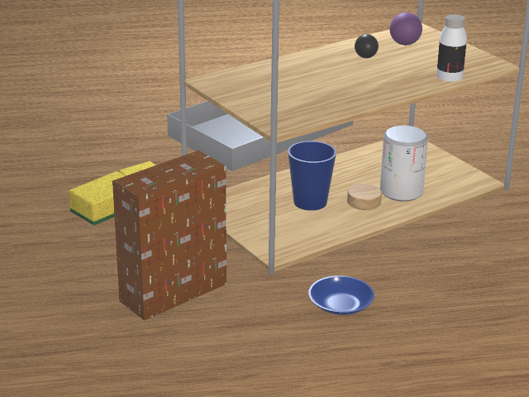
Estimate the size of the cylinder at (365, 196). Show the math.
Physical span ~ 5.6 cm
Endpoints: (347, 196), (381, 196)
Span in the image = 381 - 347 = 34 px
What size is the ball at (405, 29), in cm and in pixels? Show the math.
Physical span ~ 5.4 cm
Endpoints: (405, 12), (405, 45)
Span in the image = 45 - 12 = 33 px
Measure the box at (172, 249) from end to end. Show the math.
Physical span ~ 21.1 cm
Endpoints: (168, 161), (176, 305)
Span in the image = sqrt((176 - 168)**2 + (305 - 161)**2) = 144 px
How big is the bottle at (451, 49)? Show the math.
Physical span ~ 10.4 cm
Endpoints: (449, 80), (455, 14)
Span in the image = sqrt((455 - 449)**2 + (80 - 14)**2) = 66 px
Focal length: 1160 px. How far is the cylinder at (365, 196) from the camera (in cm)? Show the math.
Distance from the camera = focal length * physical span / span in the image = 1160 * 5.6 / 34 = 191.1 cm
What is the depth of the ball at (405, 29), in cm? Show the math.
Distance from the camera = focal length * physical span / span in the image = 1160 * 5.4 / 33 = 189.8 cm
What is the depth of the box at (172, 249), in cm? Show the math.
Distance from the camera = focal length * physical span / span in the image = 1160 * 21.1 / 144 = 170.0 cm
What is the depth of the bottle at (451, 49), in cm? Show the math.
Distance from the camera = focal length * physical span / span in the image = 1160 * 10.4 / 66 = 182.8 cm
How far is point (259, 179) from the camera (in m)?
2.017
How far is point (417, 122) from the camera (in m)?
2.245
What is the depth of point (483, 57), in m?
1.940
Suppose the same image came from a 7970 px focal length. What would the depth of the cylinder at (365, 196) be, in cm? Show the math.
Distance from the camera = focal length * physical span / span in the image = 7970 * 5.6 / 34 = 1312.7 cm
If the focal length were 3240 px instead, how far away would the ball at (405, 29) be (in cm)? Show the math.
Distance from the camera = focal length * physical span / span in the image = 3240 * 5.4 / 33 = 530.2 cm
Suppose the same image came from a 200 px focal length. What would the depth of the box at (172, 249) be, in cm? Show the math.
Distance from the camera = focal length * physical span / span in the image = 200 * 21.1 / 144 = 29.3 cm
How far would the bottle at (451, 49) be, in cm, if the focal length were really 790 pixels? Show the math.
Distance from the camera = focal length * physical span / span in the image = 790 * 10.4 / 66 = 124.5 cm
